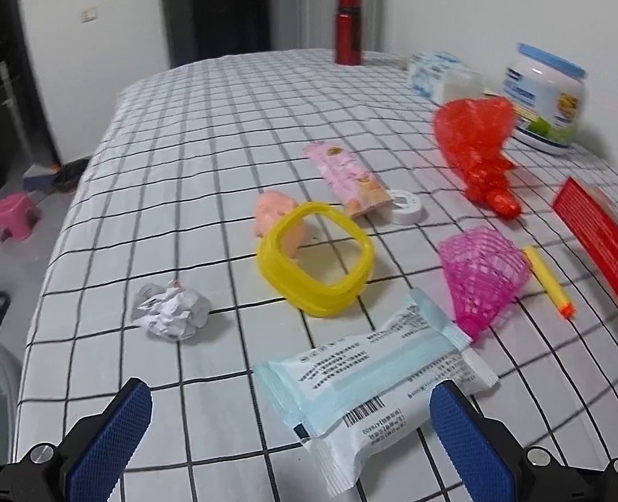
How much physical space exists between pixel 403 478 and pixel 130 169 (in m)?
0.40

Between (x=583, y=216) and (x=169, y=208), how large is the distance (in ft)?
1.16

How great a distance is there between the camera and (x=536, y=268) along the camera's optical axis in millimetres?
238

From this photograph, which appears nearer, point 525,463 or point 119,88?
point 525,463

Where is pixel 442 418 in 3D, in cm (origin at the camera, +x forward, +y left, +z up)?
(9.7, -4.4, -5.3)

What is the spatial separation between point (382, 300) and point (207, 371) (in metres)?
0.12

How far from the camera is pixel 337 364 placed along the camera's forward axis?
0.514 feet

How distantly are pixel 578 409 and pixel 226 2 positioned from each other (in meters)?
3.86

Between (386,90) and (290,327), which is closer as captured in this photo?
(290,327)

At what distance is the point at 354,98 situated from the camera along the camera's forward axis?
1.762 ft

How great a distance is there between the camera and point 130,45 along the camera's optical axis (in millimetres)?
1668

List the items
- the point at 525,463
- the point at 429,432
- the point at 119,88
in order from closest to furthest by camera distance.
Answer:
the point at 525,463, the point at 429,432, the point at 119,88

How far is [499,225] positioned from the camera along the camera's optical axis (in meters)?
0.29

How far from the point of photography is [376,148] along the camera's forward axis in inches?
15.39

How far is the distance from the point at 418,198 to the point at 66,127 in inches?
97.09

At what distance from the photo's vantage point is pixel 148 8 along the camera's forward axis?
154.5 cm

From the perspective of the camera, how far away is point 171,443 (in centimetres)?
14.6

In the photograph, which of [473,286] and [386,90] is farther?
[386,90]

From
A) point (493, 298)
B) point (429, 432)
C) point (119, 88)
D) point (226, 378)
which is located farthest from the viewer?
point (119, 88)

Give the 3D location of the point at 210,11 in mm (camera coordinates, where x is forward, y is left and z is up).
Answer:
(2779, 935, 2429)

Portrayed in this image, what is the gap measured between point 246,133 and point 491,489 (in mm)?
436

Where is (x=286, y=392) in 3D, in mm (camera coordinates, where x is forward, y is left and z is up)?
(152, 10, -66)

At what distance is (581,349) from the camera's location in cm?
18.6
